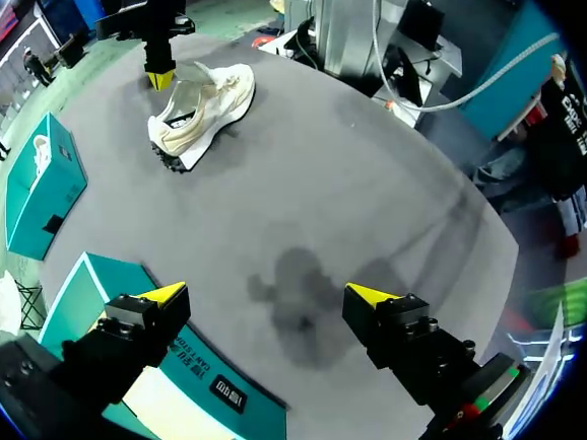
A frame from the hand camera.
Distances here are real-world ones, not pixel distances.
Pixel (230, 207) and pixel (264, 83) are 33cm apart.
Pixel (402, 123) lies at a distance from pixel (378, 71) of about 50cm.
The straight-line distance between pixel (141, 86) and pixel (180, 101) is 33cm.
From the viewpoint of this photo, pixel (230, 207) is 35cm away.
Behind pixel (180, 101), at a greater camera distance, sits pixel (141, 86), by 12cm.
The estimated depth of pixel (252, 111) from the camera is 42cm.
Relative to pixel (402, 123), pixel (378, 71) is further back by 28cm.
From the viewpoint of this photo, pixel (264, 83) is 44cm away.
